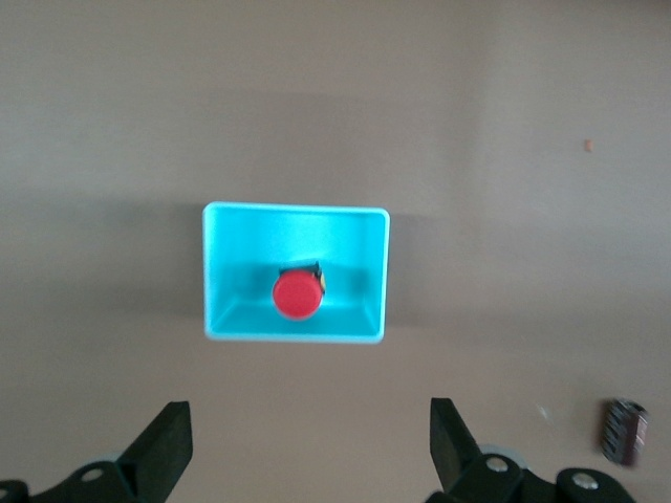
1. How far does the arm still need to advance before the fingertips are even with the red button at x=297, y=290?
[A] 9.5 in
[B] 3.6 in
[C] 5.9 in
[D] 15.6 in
[C] 5.9 in
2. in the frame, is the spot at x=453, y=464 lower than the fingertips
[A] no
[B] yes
[B] yes
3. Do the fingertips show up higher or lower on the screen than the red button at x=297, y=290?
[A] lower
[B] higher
[A] lower
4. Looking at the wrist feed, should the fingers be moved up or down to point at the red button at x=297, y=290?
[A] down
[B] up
[B] up
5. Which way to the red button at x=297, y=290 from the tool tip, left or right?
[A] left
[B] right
[A] left
